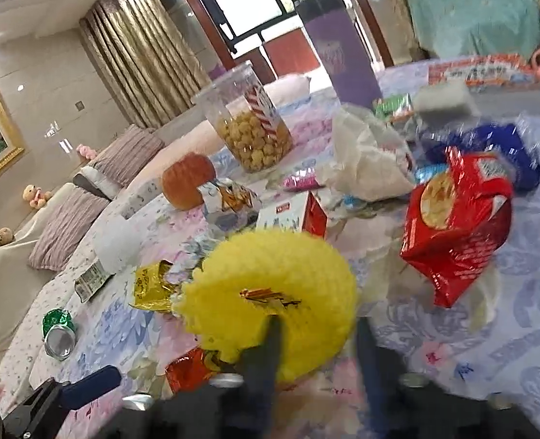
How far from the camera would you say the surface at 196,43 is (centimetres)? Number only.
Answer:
240.3
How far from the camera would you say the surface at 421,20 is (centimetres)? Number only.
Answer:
161.7
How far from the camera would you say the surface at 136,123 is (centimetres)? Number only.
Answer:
269.1
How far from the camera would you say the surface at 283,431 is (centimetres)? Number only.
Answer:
12.8
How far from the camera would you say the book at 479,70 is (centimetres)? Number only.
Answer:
29.5
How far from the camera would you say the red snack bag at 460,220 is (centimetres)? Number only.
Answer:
12.1
